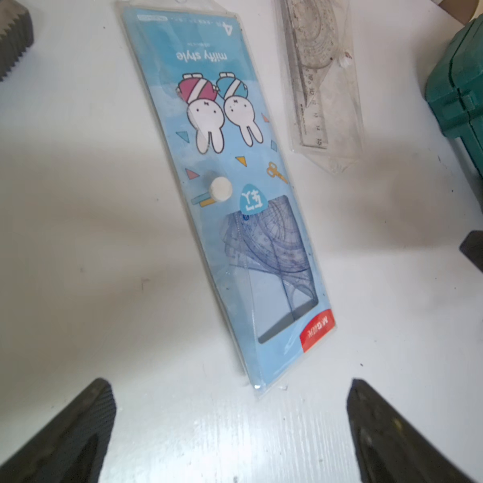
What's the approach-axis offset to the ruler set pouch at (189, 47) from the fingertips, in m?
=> About 0.139 m, forward only.
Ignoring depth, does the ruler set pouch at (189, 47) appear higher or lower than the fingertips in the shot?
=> In the shot, the ruler set pouch at (189, 47) appears higher than the fingertips.
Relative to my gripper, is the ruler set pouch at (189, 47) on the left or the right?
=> Pretty sure it's left.
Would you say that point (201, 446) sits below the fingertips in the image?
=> Yes.
